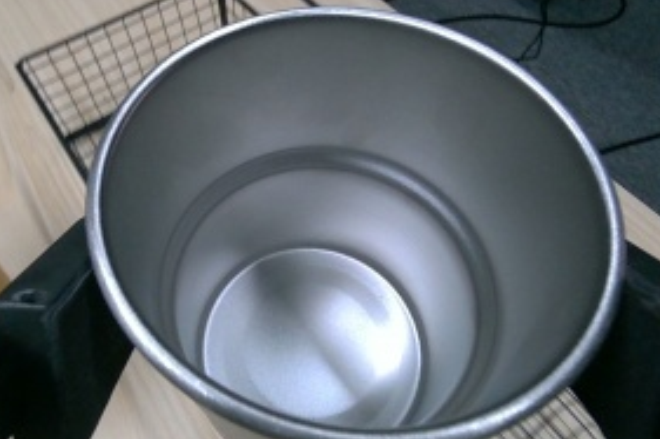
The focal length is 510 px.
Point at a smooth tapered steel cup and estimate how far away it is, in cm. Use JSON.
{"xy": [355, 240], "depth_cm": 13.4}
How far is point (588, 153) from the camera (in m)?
0.077
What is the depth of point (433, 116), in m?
0.099
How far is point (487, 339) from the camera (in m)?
0.096
